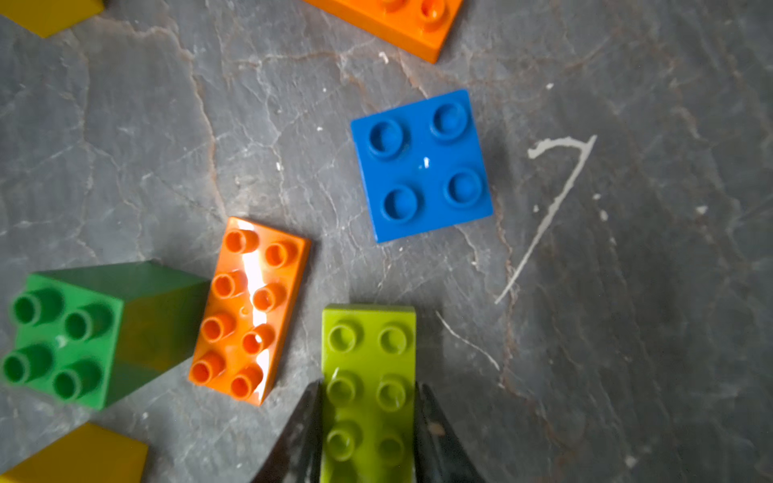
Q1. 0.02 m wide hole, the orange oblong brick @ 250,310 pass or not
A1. No

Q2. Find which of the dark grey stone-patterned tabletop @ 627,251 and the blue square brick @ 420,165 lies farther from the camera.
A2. The dark grey stone-patterned tabletop

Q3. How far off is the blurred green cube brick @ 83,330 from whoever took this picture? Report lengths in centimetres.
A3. 8 cm

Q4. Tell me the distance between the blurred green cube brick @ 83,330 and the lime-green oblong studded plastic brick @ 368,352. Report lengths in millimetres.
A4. 85 mm

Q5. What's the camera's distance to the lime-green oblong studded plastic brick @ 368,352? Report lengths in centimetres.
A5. 9 cm

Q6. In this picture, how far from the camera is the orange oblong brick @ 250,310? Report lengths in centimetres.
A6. 11 cm

